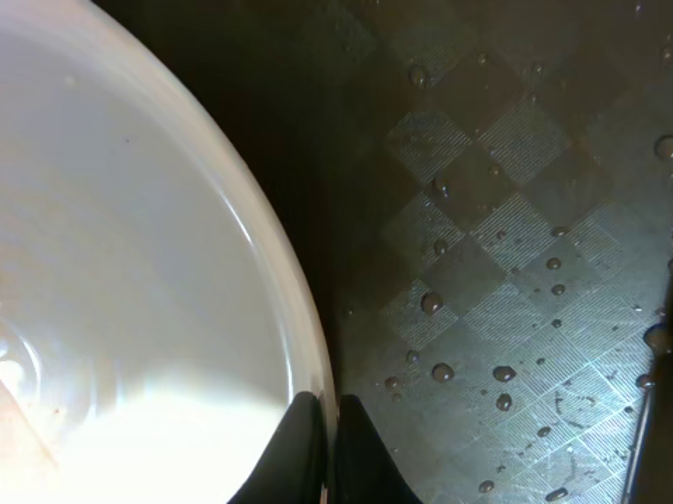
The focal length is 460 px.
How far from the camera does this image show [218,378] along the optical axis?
107 millimetres

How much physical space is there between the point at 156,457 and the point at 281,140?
0.278ft

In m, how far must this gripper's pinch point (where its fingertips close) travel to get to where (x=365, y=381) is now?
0.013

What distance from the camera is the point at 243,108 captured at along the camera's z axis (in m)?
0.091

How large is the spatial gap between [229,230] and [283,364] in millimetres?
33

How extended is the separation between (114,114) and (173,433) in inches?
3.00

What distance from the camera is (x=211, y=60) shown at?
8.9cm

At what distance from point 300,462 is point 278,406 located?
0.136 feet

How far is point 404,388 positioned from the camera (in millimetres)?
103

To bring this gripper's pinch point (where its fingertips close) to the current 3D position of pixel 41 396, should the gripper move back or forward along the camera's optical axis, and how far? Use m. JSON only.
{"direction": "forward", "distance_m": 0.019}

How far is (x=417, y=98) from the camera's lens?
86 mm

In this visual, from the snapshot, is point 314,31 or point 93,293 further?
point 93,293

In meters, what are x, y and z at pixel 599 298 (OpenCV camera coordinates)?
(0.053, 0.009, 0.092)

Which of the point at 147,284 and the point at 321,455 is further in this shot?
the point at 147,284

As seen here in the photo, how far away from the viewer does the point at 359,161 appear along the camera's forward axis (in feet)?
0.297

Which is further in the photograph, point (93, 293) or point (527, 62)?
point (93, 293)

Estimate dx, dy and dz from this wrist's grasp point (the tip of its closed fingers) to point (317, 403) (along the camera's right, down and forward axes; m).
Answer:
(-0.001, -0.005, -0.008)

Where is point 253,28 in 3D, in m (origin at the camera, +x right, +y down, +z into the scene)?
(-0.016, -0.043, 0.087)

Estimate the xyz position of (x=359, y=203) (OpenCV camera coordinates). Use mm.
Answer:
(5, -10, 93)

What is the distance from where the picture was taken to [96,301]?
4.19 inches

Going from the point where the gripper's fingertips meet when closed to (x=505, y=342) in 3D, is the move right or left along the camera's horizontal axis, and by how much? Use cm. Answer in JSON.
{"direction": "right", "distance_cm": 3.8}

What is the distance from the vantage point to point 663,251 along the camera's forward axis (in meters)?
0.088

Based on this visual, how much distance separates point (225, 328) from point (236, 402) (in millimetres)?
19

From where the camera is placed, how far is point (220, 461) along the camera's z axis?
11.1 cm

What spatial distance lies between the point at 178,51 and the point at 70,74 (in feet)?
0.084
